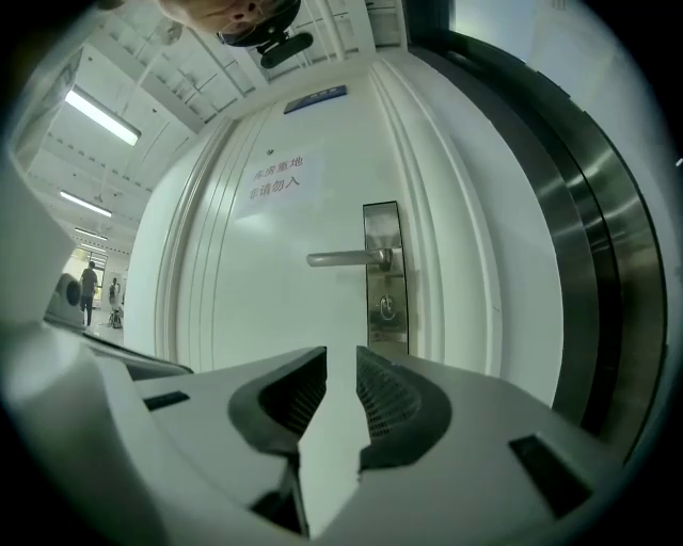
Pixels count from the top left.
Between pixel [465, 295] and the steel lock plate located at [384, 280], the one that lies farther from the camera is the steel lock plate located at [384, 280].
Along the camera's viewing axis, the round lock cylinder located at [386, 306] is 26 centimeters out.
From the camera's viewpoint, the closer of the lever handle located at [347, 259] and pixel [225, 229] is the lever handle located at [347, 259].
The estimated depth of pixel [261, 154] from the camera is 50 centimeters.
